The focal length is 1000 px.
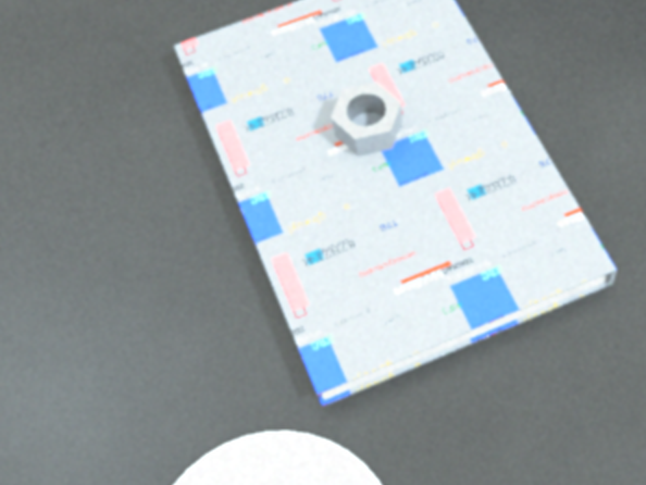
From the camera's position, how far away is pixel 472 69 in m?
0.436

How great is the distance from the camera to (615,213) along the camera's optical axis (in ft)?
1.339

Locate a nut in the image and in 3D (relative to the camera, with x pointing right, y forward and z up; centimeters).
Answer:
(361,104), at (1.7, 42.6, 5.8)

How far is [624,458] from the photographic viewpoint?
1.179ft

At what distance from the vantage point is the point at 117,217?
1.435ft

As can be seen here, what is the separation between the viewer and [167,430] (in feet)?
1.273

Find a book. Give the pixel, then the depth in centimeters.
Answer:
[406,211], 40.6 centimeters

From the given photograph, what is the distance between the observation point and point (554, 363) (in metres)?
0.380

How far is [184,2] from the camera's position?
0.492m

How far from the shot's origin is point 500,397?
377 millimetres
